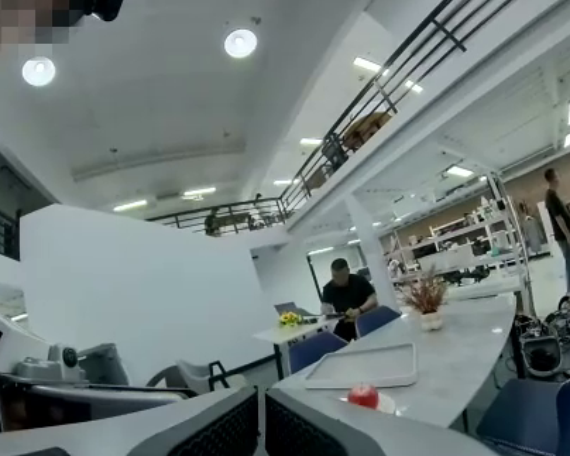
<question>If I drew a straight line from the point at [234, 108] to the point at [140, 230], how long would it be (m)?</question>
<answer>approx. 4.24 metres</answer>
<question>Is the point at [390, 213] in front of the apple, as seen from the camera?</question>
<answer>no</answer>
